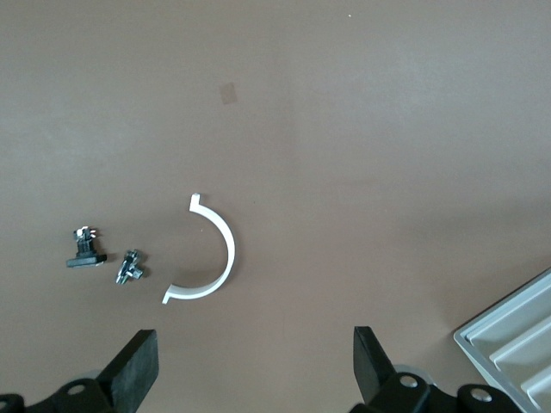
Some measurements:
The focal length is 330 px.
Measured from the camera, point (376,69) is 507 millimetres away.
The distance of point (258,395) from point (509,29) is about 730 millimetres.
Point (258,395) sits 611 millimetres from the camera.
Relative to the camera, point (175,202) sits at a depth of 546 millimetres.
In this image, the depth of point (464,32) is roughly 496 millimetres.
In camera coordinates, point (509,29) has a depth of 495 millimetres.
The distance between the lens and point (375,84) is 511 millimetres.
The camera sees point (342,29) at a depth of 497 millimetres.
